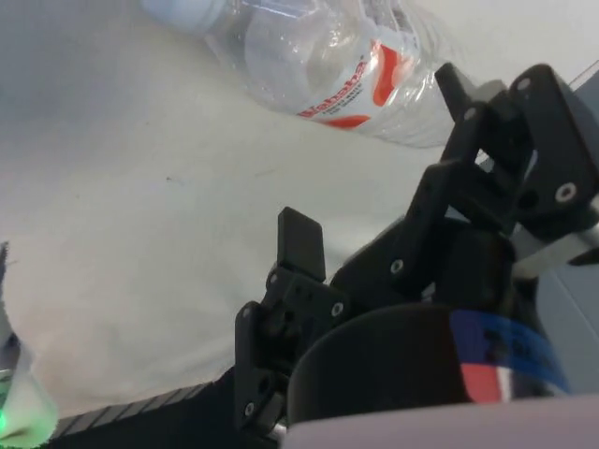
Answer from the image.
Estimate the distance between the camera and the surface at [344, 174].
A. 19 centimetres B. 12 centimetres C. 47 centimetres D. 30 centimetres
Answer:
C
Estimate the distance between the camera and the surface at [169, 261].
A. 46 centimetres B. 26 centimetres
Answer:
A
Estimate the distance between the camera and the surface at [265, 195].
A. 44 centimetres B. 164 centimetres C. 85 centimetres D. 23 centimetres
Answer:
A
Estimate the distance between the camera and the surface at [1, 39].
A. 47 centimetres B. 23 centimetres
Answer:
B
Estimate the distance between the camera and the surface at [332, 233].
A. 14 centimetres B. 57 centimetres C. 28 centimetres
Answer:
B
